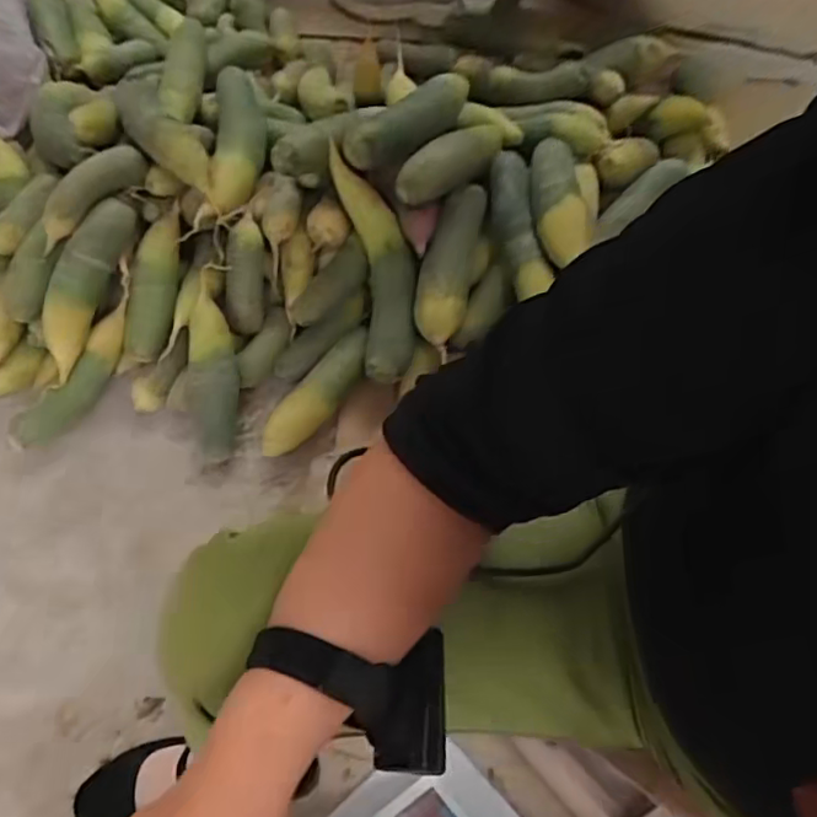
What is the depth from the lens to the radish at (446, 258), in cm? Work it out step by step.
Edges: (469, 184), (433, 346)
True span parallel to the image plane ≈ 21.1 cm
Apparent span = √((469 − 433)² + (346 − 184)²) = 166 px
Focal length ≈ 740 px
Depth = focal length × true span / apparent span = 740 × 21.1 / 166 = 94.1 cm
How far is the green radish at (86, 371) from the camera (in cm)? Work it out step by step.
Edges: (124, 310), (12, 440)
True span parallel to the image plane ≈ 22.5 cm
Apparent span = √((124 − 12)² + (440 − 310)²) = 172 px
Depth = focal length × true span / apparent span = 740 × 22.5 / 172 = 96.8 cm
